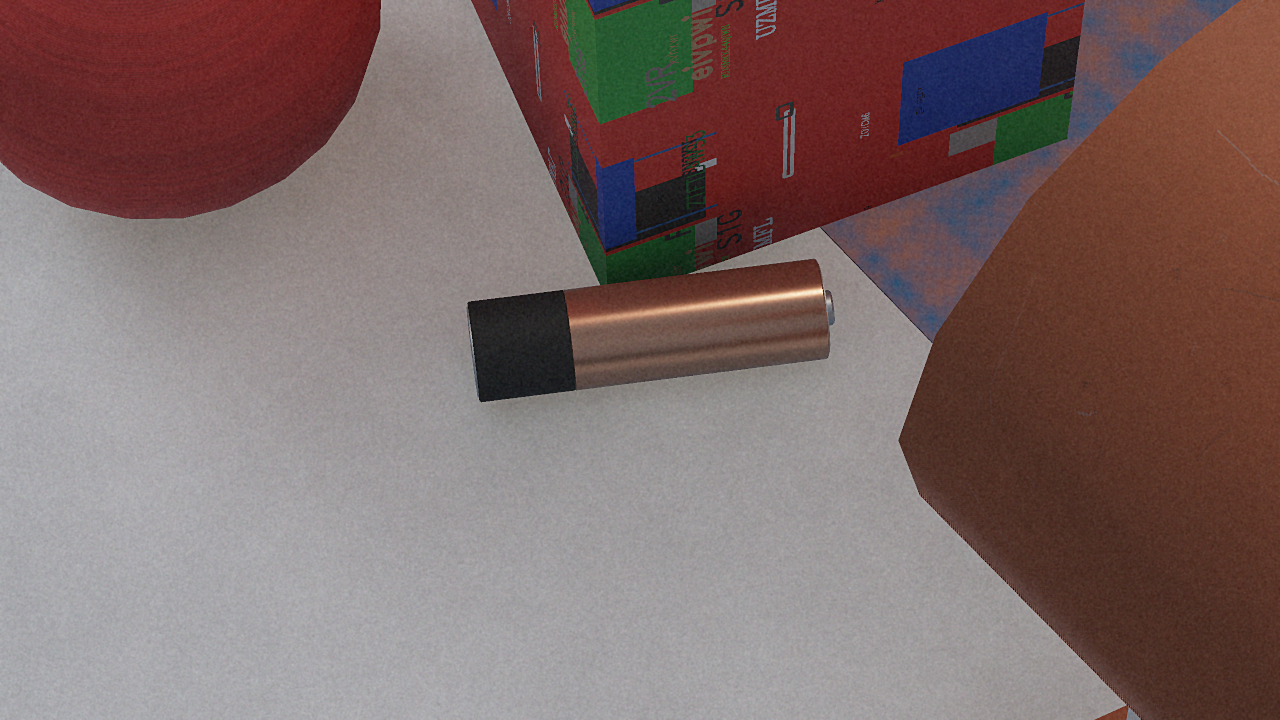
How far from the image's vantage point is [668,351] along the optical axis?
634mm

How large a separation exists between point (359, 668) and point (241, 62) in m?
0.085

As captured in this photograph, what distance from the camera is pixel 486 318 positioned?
63.4 centimetres

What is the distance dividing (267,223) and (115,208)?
0.103 ft

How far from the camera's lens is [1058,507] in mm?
420

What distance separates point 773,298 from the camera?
0.634 metres

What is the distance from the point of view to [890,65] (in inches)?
24.52

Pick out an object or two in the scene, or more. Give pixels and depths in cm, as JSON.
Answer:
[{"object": "battery", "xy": [649, 330], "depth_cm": 63.3}]

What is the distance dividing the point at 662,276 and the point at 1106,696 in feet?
0.290

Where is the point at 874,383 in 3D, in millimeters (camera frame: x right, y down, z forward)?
(33, 3, 644)

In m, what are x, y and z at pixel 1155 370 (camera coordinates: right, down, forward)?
(0.046, 0.001, 0.408)

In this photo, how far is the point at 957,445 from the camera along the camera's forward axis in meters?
0.428

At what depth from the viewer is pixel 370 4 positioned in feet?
2.080

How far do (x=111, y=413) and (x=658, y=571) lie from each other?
82 mm

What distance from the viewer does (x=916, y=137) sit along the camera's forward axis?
0.643 metres

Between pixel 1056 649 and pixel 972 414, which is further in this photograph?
pixel 1056 649

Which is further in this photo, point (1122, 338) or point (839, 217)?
point (839, 217)
